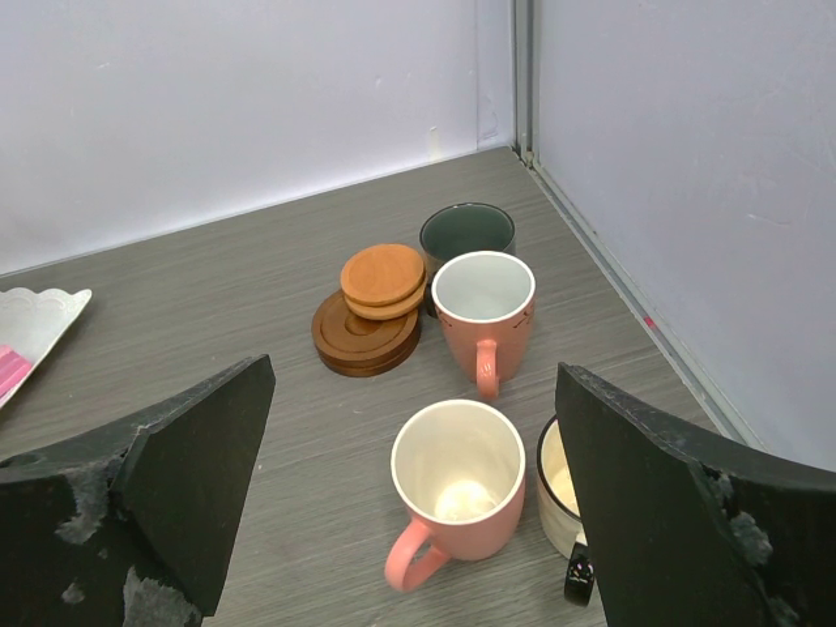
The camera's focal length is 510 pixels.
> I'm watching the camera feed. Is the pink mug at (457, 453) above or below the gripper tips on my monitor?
The pink mug at (457, 453) appears below the gripper tips in the photo.
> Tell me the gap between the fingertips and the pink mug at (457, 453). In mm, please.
229 mm from the fingertips.
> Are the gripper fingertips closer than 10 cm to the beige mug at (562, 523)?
No.
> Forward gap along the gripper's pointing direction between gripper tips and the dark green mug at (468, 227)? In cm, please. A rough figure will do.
31 cm ahead.
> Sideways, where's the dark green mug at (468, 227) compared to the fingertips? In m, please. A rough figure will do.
Around 0.05 m to the right.
